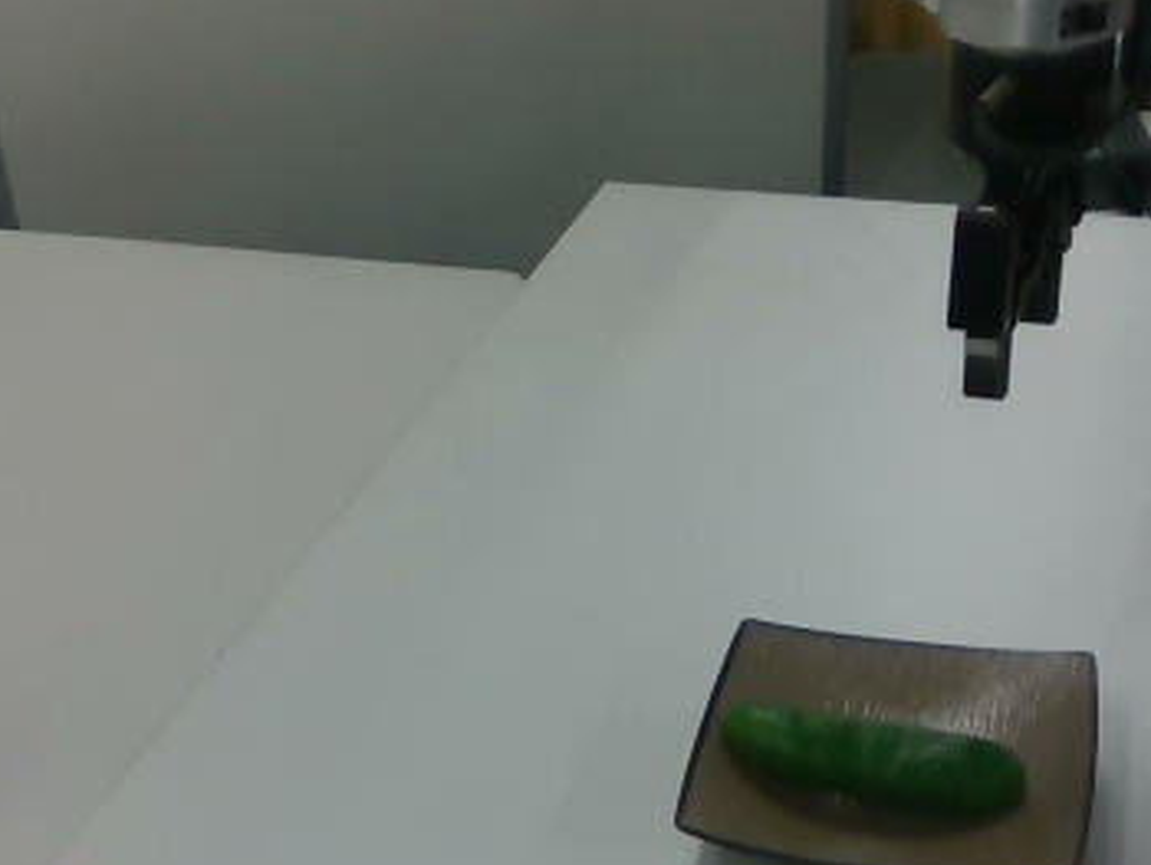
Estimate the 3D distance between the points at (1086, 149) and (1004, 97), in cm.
5.0
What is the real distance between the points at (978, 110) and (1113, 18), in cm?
7.0
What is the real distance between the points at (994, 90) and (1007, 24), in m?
0.03
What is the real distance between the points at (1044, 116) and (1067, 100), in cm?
1.2
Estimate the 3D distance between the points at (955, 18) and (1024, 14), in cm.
3.6
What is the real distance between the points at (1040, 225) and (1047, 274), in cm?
8.8
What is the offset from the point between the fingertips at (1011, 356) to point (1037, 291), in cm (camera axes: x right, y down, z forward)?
1.9, -3.8, 2.0
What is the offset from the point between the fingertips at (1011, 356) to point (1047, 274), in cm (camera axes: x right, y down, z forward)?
2.2, -4.5, 1.2
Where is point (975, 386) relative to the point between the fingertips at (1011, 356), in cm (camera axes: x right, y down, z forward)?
-2.9, 2.3, -4.4
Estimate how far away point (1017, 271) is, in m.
0.97
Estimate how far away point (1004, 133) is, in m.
0.94
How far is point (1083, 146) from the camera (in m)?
0.94
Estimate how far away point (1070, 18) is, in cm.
89.7
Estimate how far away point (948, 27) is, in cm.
93.0
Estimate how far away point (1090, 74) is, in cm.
92.3
